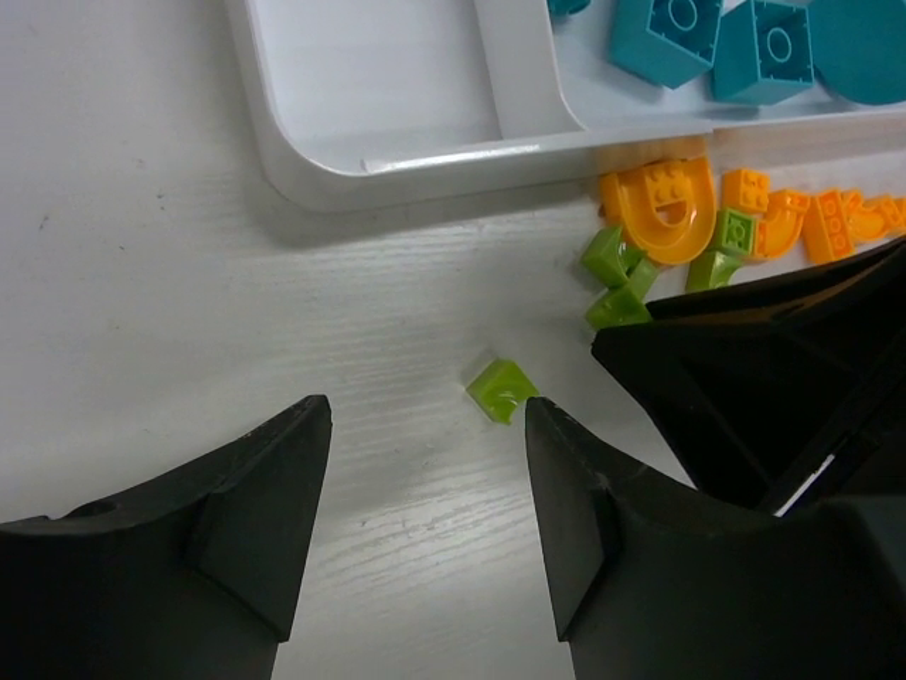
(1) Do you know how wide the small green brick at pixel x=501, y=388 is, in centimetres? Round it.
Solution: 2 centimetres
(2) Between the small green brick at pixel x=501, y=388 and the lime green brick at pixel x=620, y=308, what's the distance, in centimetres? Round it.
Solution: 6 centimetres
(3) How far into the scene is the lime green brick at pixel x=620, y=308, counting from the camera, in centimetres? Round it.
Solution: 20 centimetres
